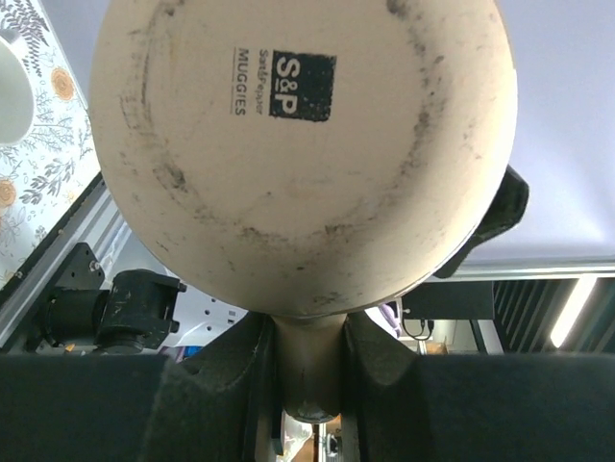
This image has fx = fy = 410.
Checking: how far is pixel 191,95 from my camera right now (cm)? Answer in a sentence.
The depth of pixel 191,95 is 7.3 cm.

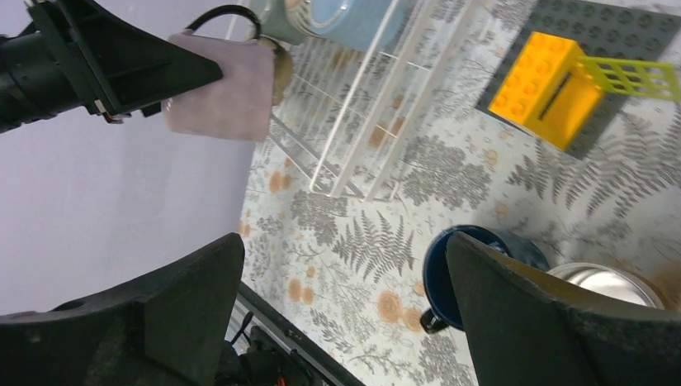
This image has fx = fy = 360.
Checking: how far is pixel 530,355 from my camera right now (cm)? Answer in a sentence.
The depth of pixel 530,355 is 8.0 cm.

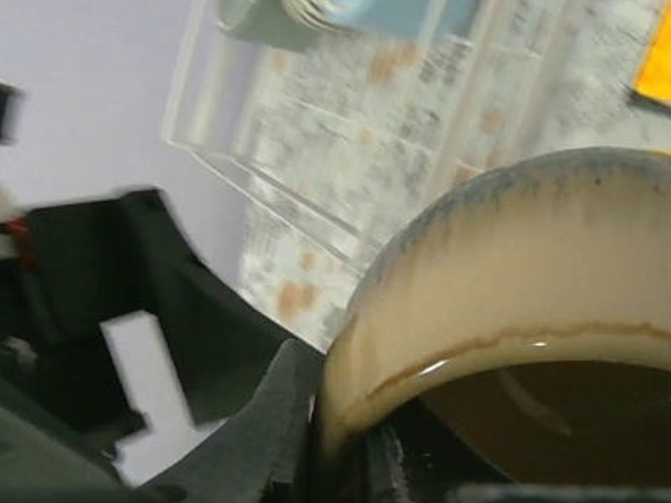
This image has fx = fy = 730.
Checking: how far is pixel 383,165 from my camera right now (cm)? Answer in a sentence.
The depth of pixel 383,165 is 68.2 cm.

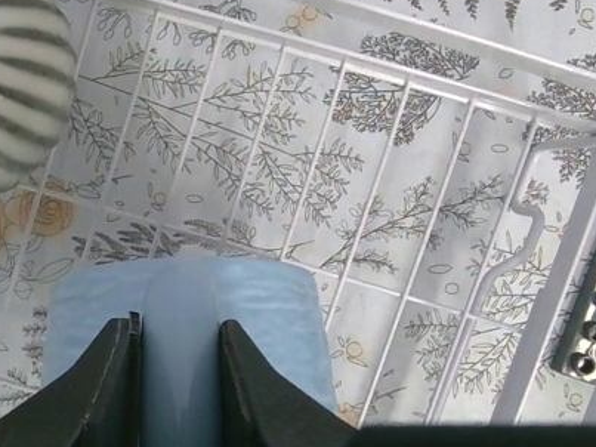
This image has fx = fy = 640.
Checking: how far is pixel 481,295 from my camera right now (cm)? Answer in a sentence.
The depth of pixel 481,295 is 32.3 cm.

